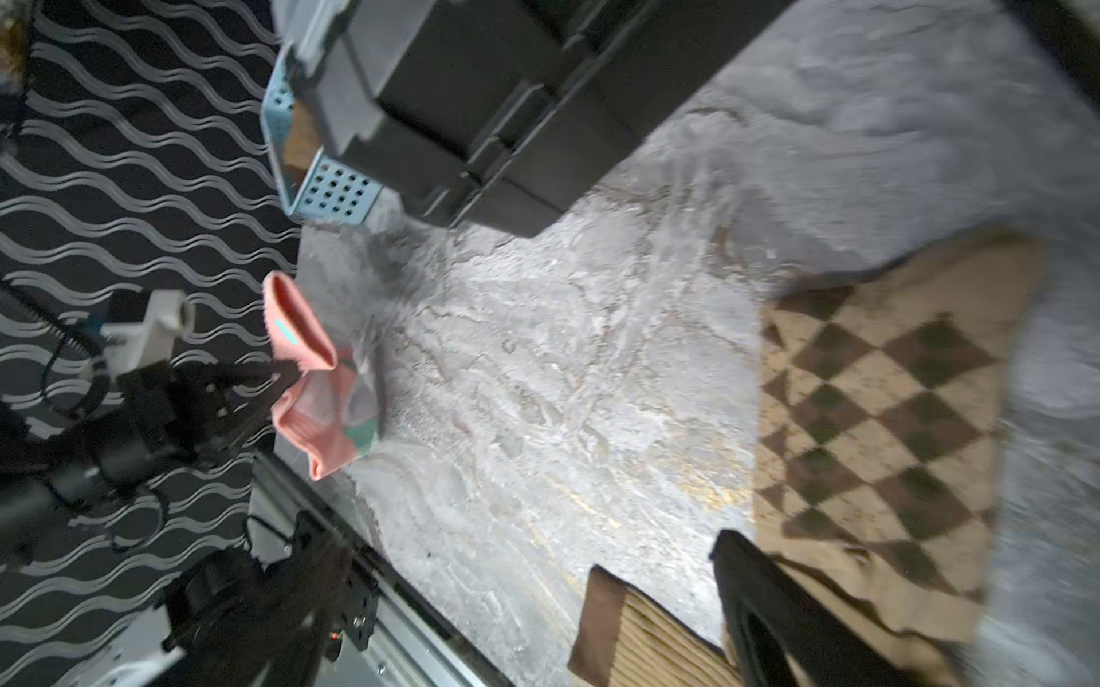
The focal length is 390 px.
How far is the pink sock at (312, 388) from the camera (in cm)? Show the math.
Actual size ≈ 15.5 cm
Endpoints: (264, 307), (354, 458)
Size in pixels = sqrt((354 - 264)^2 + (458 - 307)^2) = 176 px
Depth = focal length * actual size / size in pixels = 390 * 15.5 / 176 = 34.3 cm
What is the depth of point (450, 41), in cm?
16.3
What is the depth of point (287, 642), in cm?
7.6
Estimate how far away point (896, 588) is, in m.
0.170
